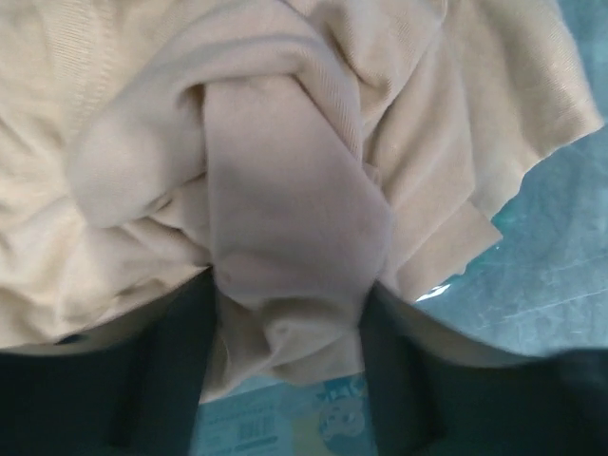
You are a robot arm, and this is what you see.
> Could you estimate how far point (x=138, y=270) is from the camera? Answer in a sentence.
That's 0.142 metres.
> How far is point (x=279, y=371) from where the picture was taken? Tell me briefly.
0.156 metres or so.
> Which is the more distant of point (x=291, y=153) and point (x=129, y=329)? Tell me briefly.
Point (x=291, y=153), by depth.
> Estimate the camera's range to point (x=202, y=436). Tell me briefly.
Maybe 0.172 metres.
